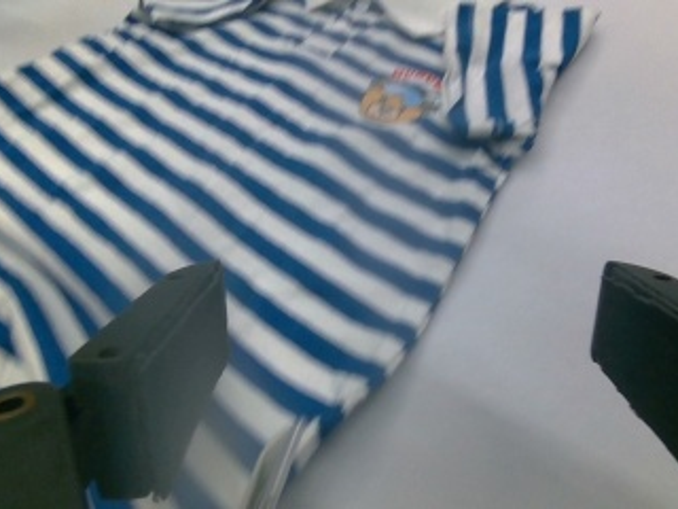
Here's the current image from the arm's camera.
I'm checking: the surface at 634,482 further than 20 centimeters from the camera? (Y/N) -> N.
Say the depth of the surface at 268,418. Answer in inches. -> Around 5.4 inches.
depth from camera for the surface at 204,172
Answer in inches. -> The depth is 8.2 inches.
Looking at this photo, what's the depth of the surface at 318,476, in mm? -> Maybe 127 millimeters.
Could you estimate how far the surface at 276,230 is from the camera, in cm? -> About 18.3 centimeters from the camera.
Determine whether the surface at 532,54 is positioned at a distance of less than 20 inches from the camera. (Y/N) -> Y.
